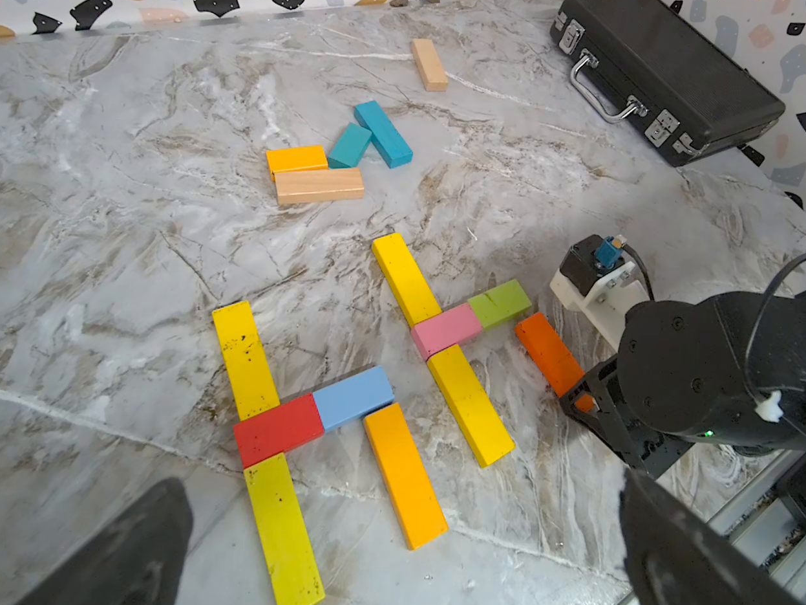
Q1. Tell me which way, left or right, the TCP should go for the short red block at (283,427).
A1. left

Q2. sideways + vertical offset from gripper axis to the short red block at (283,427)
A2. left 8.8 centimeters, then down 16.5 centimeters

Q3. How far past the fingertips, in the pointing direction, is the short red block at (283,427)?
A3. 16.9 centimeters

